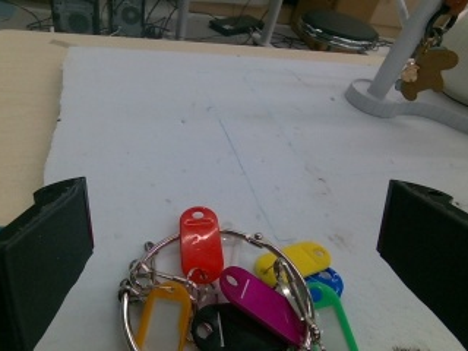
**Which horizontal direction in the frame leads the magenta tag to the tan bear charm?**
right

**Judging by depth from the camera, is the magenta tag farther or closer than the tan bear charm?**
closer

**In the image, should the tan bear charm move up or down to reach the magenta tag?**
down

